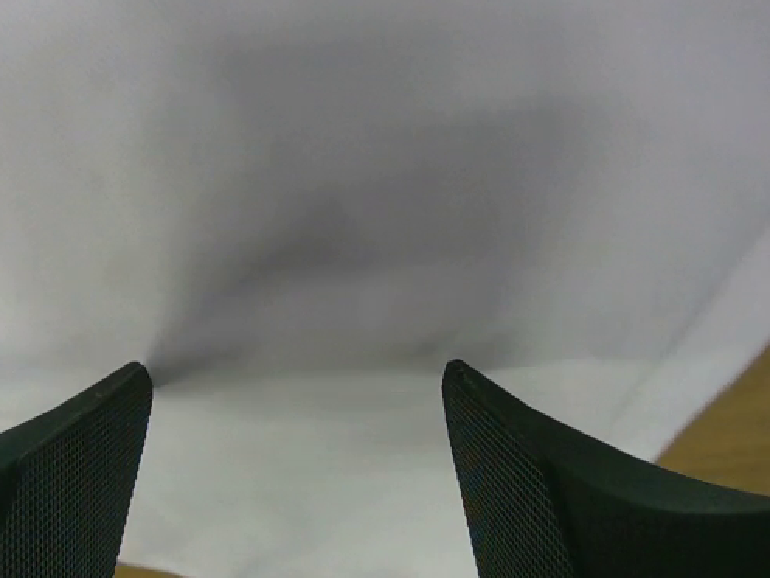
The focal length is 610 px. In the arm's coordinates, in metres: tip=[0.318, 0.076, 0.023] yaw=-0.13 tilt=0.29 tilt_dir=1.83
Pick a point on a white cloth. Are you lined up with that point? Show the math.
White cloth: at (294, 163)
Spot straight below the gripper: (297, 353)
Gap right in the image: about 0.000 m
Gap up in the image: about 0.051 m
Image right, in the arm's axes = (cos(yaw), sin(yaw)) = (cos(-0.13), sin(-0.13)) = (0.992, -0.130)
Image up, in the arm's axes = (-sin(yaw), cos(yaw)) = (0.130, 0.992)
Move = gap right * image right + gap up * image up = 0.000 * (0.992, -0.130) + 0.051 * (0.130, 0.992) = (0.007, 0.051) m
Goal = tip + move = (0.318, 0.076) + (0.007, 0.051) = (0.325, 0.127) m
Length of the move = sqrt(0.007^2 + 0.051^2) = 0.051 m
Lined up (within 0.02 m)? 0.051 >= 0.02, so no
